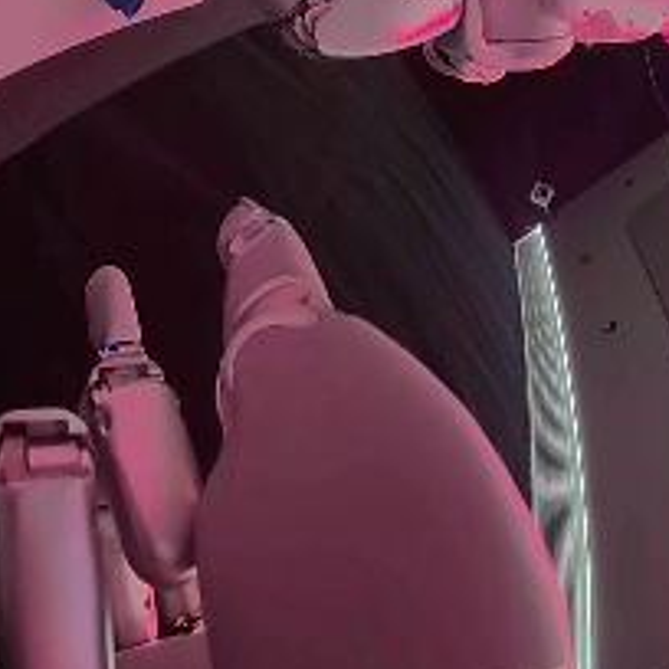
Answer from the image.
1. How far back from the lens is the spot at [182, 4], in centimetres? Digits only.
35.4
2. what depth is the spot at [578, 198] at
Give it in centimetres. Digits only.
302.2
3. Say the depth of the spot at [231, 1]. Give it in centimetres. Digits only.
48.6
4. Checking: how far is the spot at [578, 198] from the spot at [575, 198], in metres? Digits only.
0.024
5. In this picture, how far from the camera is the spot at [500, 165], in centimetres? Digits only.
296.1
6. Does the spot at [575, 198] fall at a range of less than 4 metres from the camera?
yes
